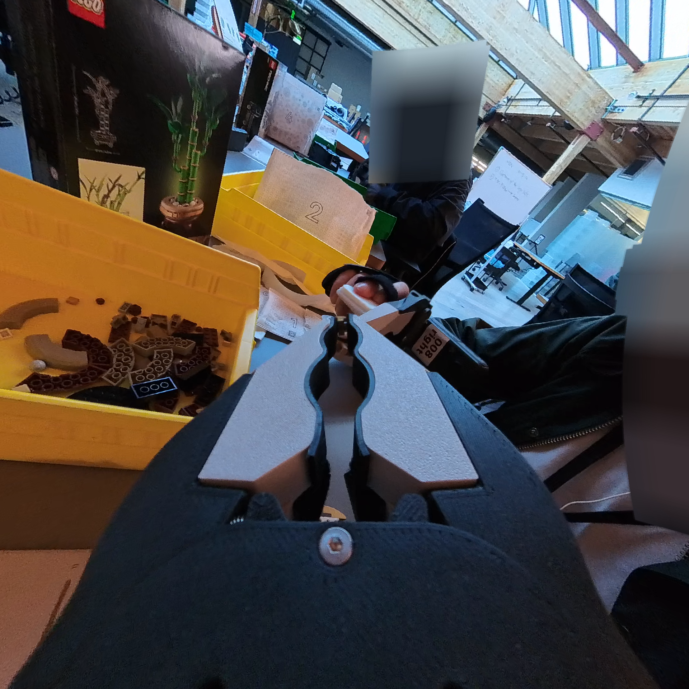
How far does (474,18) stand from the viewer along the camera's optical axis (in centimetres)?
423.8

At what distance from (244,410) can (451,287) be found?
4063 mm

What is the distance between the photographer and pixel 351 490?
0.305 meters

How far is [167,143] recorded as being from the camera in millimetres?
338

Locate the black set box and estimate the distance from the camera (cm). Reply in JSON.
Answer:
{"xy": [149, 112], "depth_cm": 30.5}

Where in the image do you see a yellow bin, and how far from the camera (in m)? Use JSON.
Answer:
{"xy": [112, 261], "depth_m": 0.302}

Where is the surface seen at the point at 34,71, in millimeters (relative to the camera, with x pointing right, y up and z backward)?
(-264, 233, -246)

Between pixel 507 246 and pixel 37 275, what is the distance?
4.835 meters

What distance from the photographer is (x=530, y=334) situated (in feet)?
1.405

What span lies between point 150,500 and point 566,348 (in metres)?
0.479

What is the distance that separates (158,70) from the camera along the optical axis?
0.289m

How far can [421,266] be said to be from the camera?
4.207ft

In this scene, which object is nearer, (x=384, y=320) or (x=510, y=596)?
(x=510, y=596)

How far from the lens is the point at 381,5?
15.925 feet

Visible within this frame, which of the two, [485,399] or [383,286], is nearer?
[383,286]

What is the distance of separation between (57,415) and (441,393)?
0.203 meters

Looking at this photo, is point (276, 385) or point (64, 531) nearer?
point (276, 385)

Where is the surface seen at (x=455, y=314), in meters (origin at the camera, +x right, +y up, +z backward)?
(1.192, 0.323, -3.112)

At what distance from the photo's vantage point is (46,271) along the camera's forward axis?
11.68 inches
